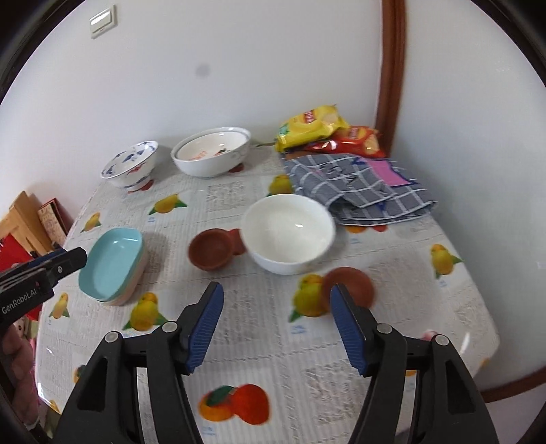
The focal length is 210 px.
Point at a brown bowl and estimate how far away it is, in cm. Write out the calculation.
Position in the image: (213, 251)
Edge pixels: (188, 257), (233, 242)
Apparent size = √((233 − 188)² + (257 − 242)²) = 47 px
Real size ≈ 6.9 cm
Depth = focal length × real size ÷ apparent size = 210 × 6.9 ÷ 47 = 30.8 cm
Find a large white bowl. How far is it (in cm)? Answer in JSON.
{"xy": [211, 150], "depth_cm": 52.2}
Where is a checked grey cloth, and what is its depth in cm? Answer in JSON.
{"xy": [358, 191], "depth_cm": 36.6}
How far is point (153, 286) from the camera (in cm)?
27.7
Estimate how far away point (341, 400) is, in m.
0.17
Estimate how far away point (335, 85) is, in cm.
49.0
